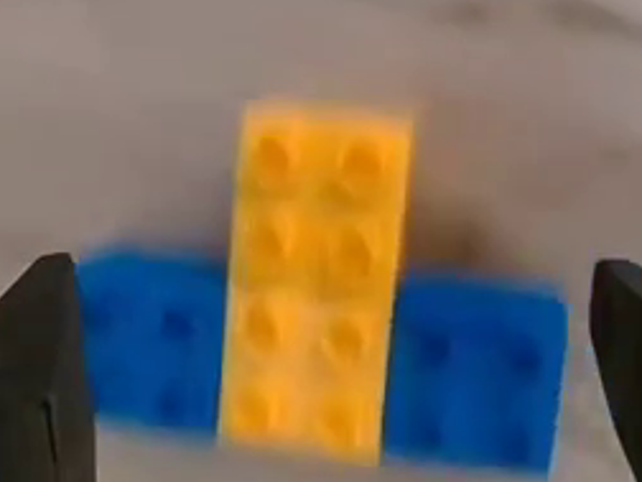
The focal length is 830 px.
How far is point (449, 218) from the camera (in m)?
0.169
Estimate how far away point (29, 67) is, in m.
0.179
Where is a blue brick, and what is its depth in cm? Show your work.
Pixel: (477, 343)
Edges: (465, 464), (485, 281)
Size in the image = √((485 − 465)² + (464 − 281)²) = 184 px
True size ≈ 3.4 cm
Depth = focal length × true size / size in the image = 830 × 3.4 / 184 = 15.3 cm
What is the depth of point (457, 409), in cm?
15.1
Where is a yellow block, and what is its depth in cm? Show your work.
Pixel: (324, 167)
Edges: (294, 447), (330, 110)
Size in the image = √((330 − 294)² + (447 − 110)²) = 339 px
True size ≈ 6.2 cm
Depth = focal length × true size / size in the image = 830 × 6.2 / 339 = 15.2 cm
